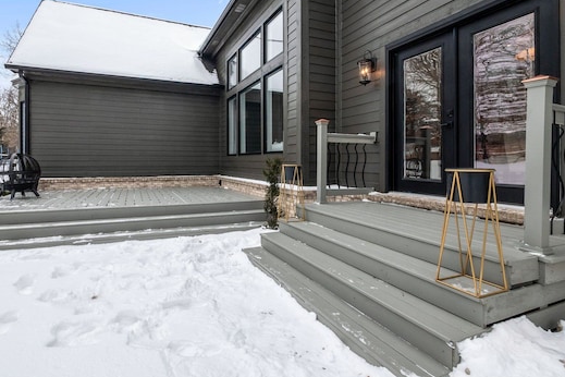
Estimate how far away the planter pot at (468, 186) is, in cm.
184.1
